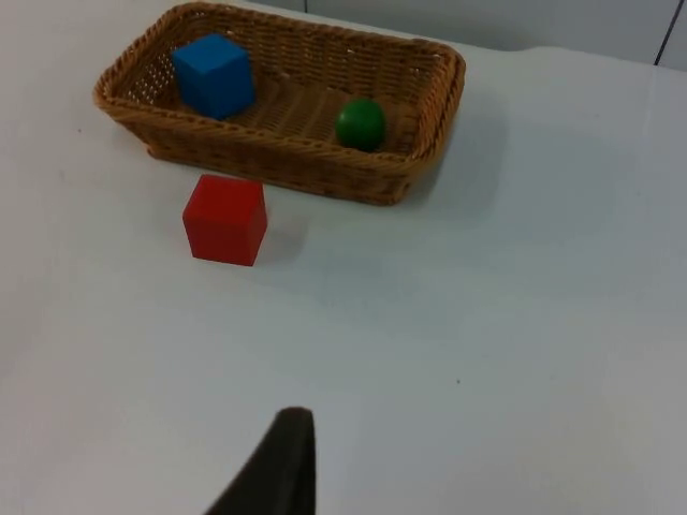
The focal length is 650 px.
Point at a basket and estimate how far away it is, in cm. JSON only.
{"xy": [280, 162], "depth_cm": 54.0}
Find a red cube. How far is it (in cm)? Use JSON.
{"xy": [227, 220], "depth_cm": 48.0}
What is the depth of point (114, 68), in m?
0.575
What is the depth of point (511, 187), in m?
0.583
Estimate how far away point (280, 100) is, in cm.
64.0
